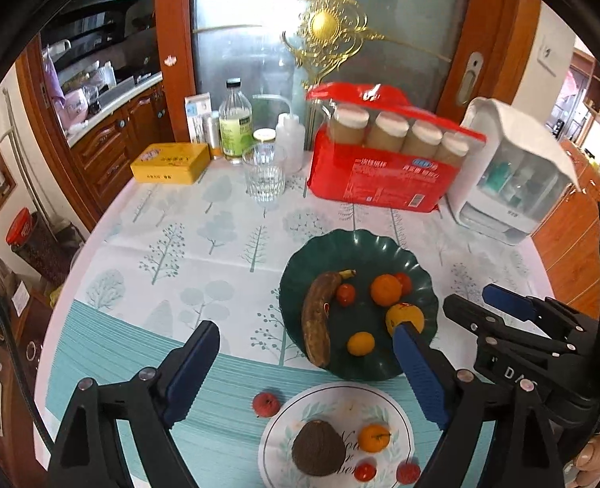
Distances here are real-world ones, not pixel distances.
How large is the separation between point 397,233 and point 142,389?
0.461m

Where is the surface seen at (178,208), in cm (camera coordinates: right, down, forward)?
(-24.5, -7.5, 44.6)

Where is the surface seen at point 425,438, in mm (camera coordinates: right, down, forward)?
(176, 267, 223)

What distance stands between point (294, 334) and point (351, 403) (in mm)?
122

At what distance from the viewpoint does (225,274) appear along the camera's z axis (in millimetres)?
366

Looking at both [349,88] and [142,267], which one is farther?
[142,267]

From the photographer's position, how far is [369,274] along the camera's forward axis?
0.375 m

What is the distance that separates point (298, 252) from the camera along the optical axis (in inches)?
14.53

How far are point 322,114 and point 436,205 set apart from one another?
34.9 centimetres

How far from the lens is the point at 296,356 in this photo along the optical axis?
0.298m

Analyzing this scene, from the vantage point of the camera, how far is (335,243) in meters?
0.393

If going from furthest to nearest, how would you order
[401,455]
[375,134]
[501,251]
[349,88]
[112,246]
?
[501,251] > [112,246] > [375,134] > [349,88] > [401,455]

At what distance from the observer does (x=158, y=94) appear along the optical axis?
130.8 cm

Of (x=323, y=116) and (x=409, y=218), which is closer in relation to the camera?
(x=323, y=116)

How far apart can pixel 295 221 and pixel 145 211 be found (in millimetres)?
319

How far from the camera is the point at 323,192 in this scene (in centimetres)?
46.8

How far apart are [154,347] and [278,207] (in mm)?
327

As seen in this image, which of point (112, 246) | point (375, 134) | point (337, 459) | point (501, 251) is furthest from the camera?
point (501, 251)

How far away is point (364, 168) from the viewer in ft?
1.301

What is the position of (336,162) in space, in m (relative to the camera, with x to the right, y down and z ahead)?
(0.061, -0.137, 0.392)

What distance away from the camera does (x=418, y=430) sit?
0.233 metres

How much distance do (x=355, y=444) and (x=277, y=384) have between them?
0.436ft

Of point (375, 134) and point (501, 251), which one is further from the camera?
point (501, 251)
